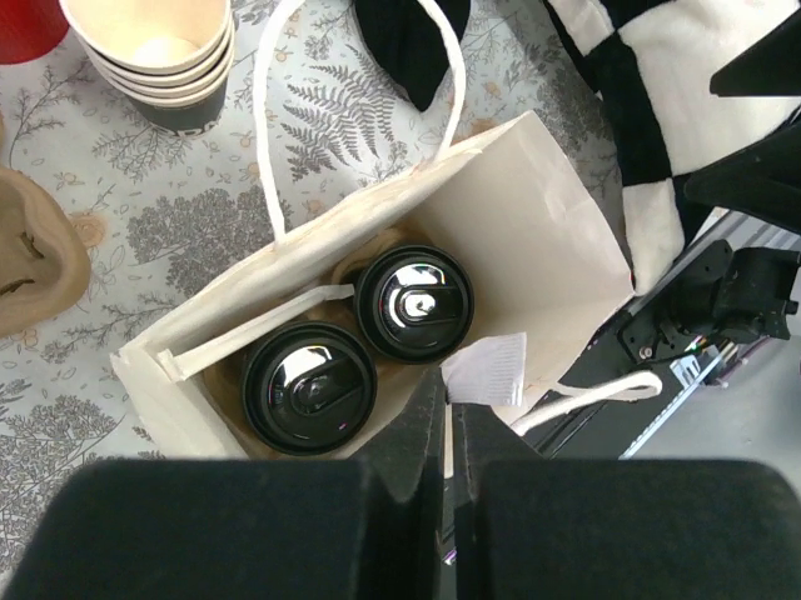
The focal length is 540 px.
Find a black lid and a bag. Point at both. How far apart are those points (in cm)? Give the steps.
Black lid: at (308, 390), depth ≈ 33.9 cm
Bag: at (496, 200), depth ≈ 33.3 cm
Gap across the image ≈ 16.7 cm
Depth gap = 33.9 - 33.3 = 0.6 cm
Total distance = sqrt(gap across the image^2 + depth gap^2) = sqrt(16.7^2 + 0.6^2) = 16.7 cm
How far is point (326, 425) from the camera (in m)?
0.34
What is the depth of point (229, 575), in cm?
2.9
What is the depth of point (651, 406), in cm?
60.7
